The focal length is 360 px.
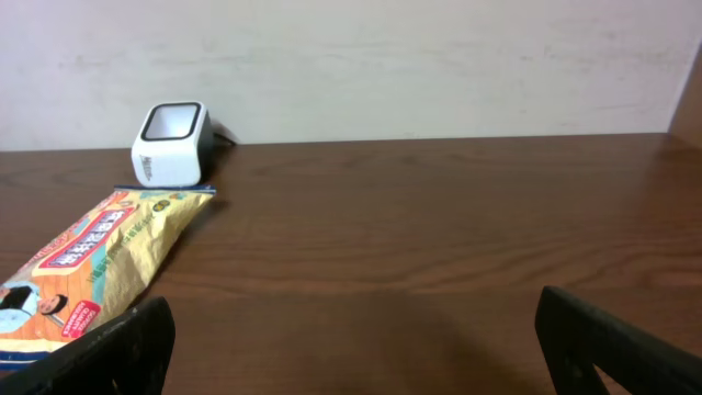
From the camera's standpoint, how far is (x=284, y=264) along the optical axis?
0.352m

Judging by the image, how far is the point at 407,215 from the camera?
1.372 ft

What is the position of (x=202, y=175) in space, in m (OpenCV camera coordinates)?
(-0.203, -0.029, 0.497)

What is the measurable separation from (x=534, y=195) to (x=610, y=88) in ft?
0.929

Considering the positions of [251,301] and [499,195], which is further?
[499,195]

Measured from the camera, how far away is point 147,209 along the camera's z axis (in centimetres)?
35.8

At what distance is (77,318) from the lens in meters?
0.260

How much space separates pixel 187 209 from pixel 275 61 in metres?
0.284

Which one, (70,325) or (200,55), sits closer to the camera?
(70,325)

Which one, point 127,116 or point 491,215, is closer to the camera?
point 491,215

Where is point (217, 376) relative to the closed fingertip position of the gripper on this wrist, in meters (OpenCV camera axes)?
(-0.093, 0.095, 0.159)

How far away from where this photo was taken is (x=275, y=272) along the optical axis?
34.3 cm

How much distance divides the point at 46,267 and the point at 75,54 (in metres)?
0.406

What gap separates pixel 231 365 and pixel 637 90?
70.1 centimetres

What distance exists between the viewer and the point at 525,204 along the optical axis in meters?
0.430

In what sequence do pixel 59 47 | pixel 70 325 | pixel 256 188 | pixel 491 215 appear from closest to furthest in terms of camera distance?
pixel 70 325
pixel 491 215
pixel 256 188
pixel 59 47

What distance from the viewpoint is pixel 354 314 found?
0.297 meters

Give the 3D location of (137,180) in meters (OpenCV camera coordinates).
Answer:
(-0.309, -0.023, 0.520)

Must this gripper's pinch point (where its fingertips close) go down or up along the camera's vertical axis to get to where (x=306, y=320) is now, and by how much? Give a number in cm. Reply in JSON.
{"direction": "down", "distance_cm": 6.8}

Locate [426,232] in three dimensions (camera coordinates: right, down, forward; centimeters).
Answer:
(8.6, 4.0, 39.0)

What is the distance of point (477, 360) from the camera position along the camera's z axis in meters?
0.258

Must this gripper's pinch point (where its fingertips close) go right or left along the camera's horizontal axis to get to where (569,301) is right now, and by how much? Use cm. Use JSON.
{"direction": "right", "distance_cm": 5.2}

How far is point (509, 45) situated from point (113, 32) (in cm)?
59.7

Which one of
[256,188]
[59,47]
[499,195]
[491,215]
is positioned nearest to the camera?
[491,215]

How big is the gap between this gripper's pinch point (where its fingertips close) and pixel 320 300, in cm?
22.6

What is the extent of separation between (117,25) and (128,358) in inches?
23.94

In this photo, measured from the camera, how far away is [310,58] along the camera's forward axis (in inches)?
21.56
